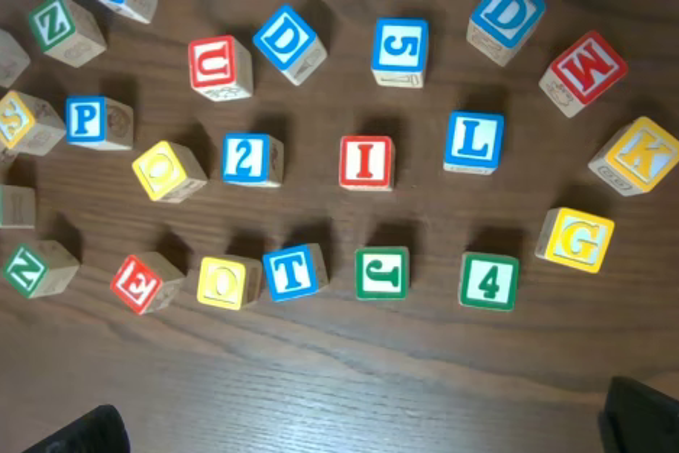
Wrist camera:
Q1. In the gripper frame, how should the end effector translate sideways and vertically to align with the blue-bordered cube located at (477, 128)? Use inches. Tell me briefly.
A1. You'd move 2.8 in right and 1.1 in up.

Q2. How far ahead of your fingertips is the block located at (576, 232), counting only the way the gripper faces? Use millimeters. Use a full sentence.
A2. In the gripper's forward direction, the gap from the tips to the block located at (576, 232) measures 170 mm.

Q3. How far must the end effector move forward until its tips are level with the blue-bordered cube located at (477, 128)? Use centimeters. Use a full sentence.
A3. Ignoring sideways offset, the blue-bordered cube located at (477, 128) is ahead of the fingertips along the tool axis by 19.9 cm.

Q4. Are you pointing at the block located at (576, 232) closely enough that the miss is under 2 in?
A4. No

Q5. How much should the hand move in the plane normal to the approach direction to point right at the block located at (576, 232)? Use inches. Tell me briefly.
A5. Shift 4.9 in right and 0.9 in down.

